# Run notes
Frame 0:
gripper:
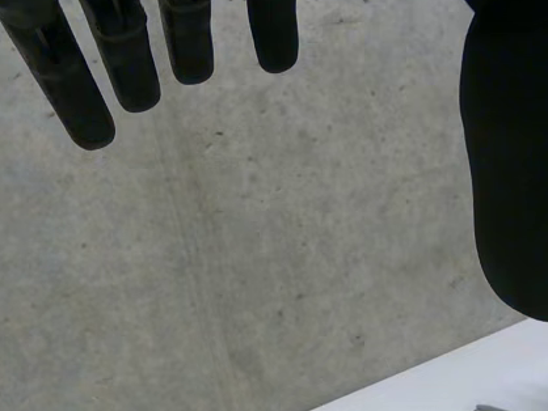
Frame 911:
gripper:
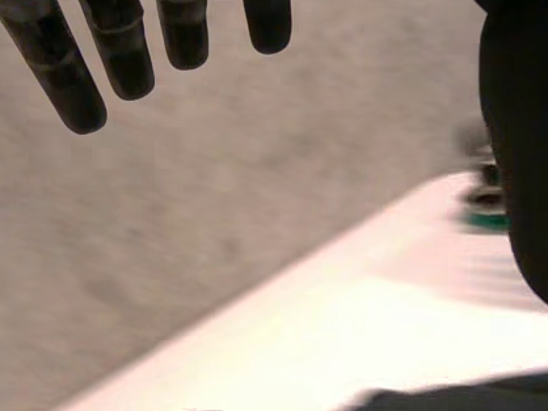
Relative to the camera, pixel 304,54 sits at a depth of 82.0cm.
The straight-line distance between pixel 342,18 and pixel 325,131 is 19.3cm.
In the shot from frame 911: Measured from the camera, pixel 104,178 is 65.2cm away.
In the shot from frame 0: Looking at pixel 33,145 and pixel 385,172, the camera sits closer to pixel 33,145.
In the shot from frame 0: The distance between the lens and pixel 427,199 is 85.4cm.
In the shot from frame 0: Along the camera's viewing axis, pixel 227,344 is 71.5cm out.
